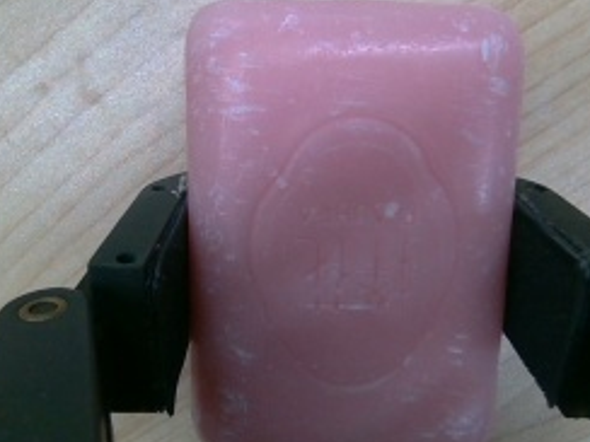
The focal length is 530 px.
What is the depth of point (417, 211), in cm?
7.4
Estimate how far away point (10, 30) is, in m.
0.104
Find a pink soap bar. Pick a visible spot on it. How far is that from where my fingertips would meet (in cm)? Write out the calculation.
Where the fingertips would meet: at (334, 214), depth ~ 11.2 cm
Pink soap bar: at (354, 95), depth ~ 7.2 cm
Forward = object depth - fingertip depth = 7.2 - 11.2 = -4.0 cm
Right of the fingertips ~ -0.1 cm
Down from the fingertips ~ -1.7 cm
Total distance = sqrt(forward**2 + right**2 + down**2) = sqrt((-4.0)**2 + (-0.1)**2 + (-1.7)**2) = 4.3 cm
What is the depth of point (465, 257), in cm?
7.6
